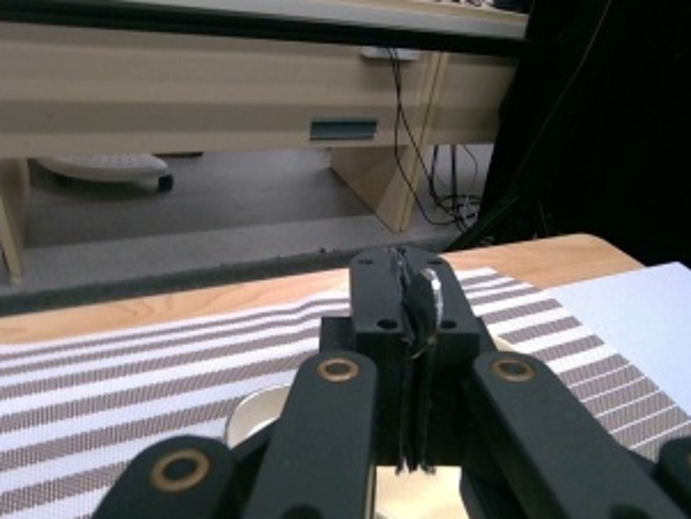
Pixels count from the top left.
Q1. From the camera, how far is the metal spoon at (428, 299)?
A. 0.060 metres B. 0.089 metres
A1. B

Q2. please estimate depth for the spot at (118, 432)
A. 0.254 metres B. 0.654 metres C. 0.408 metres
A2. A

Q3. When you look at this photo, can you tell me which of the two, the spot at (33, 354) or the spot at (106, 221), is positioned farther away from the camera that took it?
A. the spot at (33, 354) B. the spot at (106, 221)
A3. B

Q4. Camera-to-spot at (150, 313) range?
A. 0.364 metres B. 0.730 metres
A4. A

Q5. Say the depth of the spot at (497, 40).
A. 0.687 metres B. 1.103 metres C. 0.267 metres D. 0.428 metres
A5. B

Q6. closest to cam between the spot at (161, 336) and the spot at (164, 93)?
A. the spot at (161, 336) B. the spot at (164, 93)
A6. A

